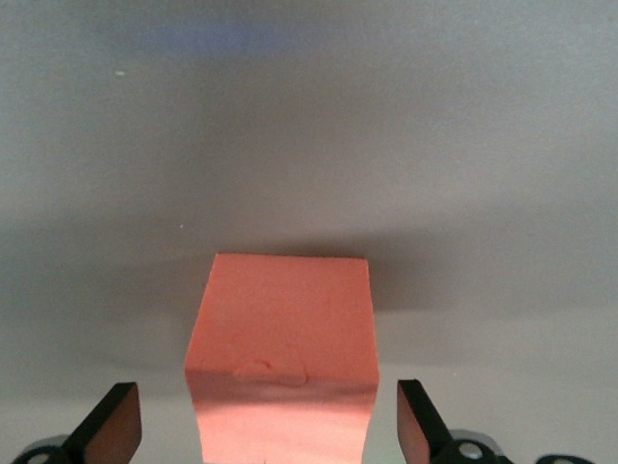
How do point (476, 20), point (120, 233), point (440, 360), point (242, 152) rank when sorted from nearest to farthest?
point (476, 20)
point (242, 152)
point (120, 233)
point (440, 360)

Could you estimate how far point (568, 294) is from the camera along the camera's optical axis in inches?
7.26

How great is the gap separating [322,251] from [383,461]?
0.166 metres

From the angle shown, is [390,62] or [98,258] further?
[98,258]

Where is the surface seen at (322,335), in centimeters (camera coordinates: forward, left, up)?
(14.4, -0.4, -3.4)

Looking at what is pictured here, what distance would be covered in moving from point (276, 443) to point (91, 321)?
0.364 feet

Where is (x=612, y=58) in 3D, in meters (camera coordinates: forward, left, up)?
(0.131, -0.090, 0.052)

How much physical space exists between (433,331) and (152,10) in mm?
168

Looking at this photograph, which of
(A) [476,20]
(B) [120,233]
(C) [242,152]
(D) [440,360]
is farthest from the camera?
(D) [440,360]

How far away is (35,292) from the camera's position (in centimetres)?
19.6

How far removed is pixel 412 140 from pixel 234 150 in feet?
0.200

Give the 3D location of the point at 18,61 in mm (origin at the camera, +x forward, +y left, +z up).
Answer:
(137, 93, 55)

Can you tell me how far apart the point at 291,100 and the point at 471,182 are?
69 mm

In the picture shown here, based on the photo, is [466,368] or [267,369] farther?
[466,368]

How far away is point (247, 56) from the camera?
134mm

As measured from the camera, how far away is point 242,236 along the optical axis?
17.4 centimetres

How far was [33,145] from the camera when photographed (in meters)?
0.154

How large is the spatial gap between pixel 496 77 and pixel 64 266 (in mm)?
182

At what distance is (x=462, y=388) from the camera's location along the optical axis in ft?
0.732

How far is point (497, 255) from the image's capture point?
0.174m

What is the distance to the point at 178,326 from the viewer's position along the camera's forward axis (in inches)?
8.07

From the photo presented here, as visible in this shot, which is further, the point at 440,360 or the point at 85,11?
the point at 440,360

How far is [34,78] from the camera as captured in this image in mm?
140
